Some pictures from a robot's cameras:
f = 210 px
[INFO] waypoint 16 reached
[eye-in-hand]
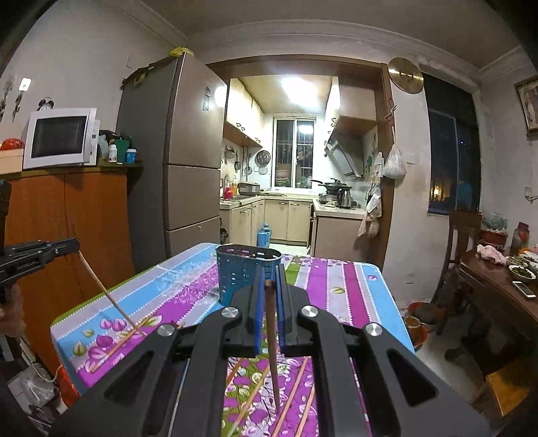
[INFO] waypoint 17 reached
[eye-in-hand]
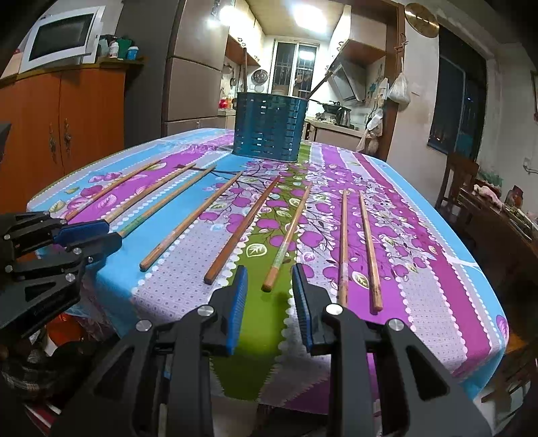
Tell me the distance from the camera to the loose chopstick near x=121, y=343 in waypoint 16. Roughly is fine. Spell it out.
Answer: Twenty-eight centimetres
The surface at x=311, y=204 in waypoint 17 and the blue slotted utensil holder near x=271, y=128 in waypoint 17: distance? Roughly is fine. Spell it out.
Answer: Twenty-two centimetres
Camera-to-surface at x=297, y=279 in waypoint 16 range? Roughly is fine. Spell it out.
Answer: Sixty-three centimetres
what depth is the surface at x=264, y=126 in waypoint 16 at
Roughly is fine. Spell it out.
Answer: Three hundred fifty-eight centimetres
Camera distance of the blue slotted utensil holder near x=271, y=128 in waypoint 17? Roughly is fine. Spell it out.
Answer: Thirty-nine centimetres
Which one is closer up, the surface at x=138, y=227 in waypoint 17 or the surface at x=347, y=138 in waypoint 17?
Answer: The surface at x=138, y=227 in waypoint 17
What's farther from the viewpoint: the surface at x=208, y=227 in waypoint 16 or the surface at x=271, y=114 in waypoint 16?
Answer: The surface at x=271, y=114 in waypoint 16
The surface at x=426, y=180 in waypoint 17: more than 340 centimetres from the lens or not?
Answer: No
